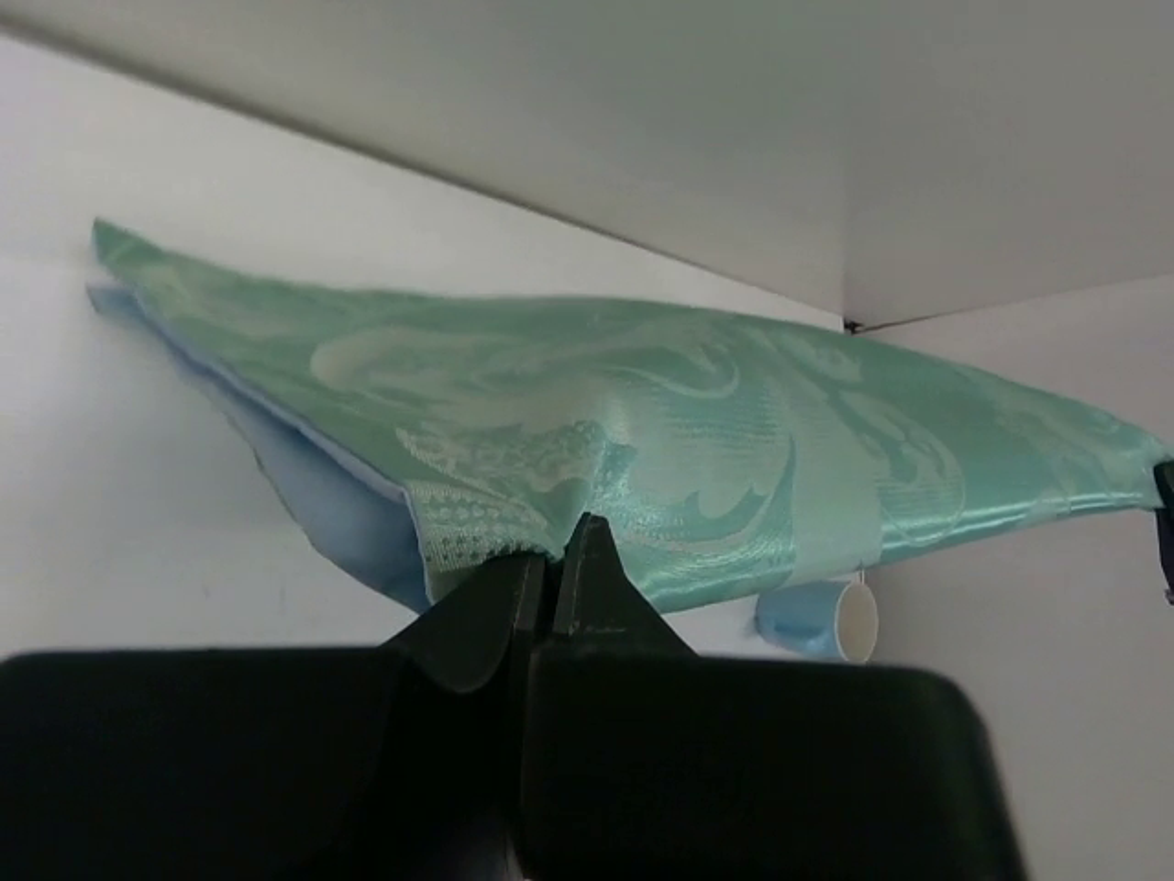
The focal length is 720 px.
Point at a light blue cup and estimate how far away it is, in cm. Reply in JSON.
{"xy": [820, 619], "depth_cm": 70.0}
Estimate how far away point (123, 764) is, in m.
0.031
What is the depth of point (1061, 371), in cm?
84.0
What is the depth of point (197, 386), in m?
0.412
